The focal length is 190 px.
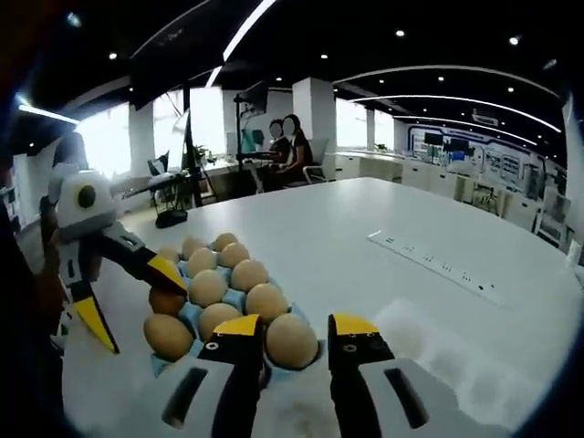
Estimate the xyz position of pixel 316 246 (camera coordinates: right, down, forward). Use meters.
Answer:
(0.037, 0.036, 0.330)

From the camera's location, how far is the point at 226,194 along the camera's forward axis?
2.10m

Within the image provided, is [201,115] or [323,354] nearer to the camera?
[323,354]

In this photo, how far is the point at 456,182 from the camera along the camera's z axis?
1636mm

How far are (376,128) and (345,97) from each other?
1.43 m

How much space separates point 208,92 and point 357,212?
459.1 cm

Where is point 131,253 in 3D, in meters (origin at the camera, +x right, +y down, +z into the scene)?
(-0.153, 0.026, 0.132)

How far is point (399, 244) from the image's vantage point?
0.32m

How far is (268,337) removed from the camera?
11.9 cm

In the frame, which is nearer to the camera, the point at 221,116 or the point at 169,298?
the point at 169,298

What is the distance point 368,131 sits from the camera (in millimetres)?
5280

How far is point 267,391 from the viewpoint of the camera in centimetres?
9.0

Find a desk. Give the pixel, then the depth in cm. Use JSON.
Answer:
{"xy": [301, 214], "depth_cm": 47.4}

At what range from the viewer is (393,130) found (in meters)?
5.34

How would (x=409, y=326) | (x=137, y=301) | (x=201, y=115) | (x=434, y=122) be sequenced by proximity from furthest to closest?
(x=434, y=122) > (x=201, y=115) > (x=137, y=301) > (x=409, y=326)

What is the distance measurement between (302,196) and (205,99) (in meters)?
4.33

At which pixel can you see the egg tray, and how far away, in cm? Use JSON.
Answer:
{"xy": [187, 315], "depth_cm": 14.1}

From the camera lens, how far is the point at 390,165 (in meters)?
2.86

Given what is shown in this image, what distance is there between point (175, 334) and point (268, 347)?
2.98 inches

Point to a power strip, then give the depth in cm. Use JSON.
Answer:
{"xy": [429, 265], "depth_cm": 25.2}
